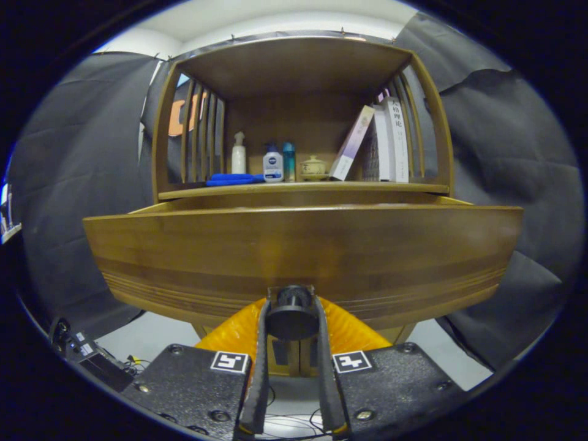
hey which is further back, point column 190, row 320 or point column 329, row 239
Answer in a sentence. Between point column 190, row 320 and point column 329, row 239, the object deeper in the scene is point column 190, row 320.
Let me know the depth of point column 194, row 177. Answer in a sentence. The distance from the camera to point column 194, row 177 is 44 cm.
how far between point column 337, row 113 and point column 274, row 201
Answer in a sentence. Taking depth into account, point column 337, row 113 and point column 274, row 201 are 48 cm apart.
I want to know how far point column 274, row 201 is from the camera. Answer in a sentence. The camera is separated from point column 274, row 201 by 29 cm.
How far does point column 277, row 105 lie from the point of view of this shot? Answer in a sentence. Point column 277, row 105 has a depth from the camera of 56 cm.
Less than 100 cm between the lens and point column 337, row 113? Answer yes or no. Yes.
Say the depth of point column 442, row 252. Answer in a sentence. The camera sees point column 442, row 252 at a depth of 13 cm.
Say how far point column 194, row 177 is from point column 329, row 239. Answer in a sentence. Taking depth into account, point column 194, row 177 and point column 329, row 239 are 44 cm apart.
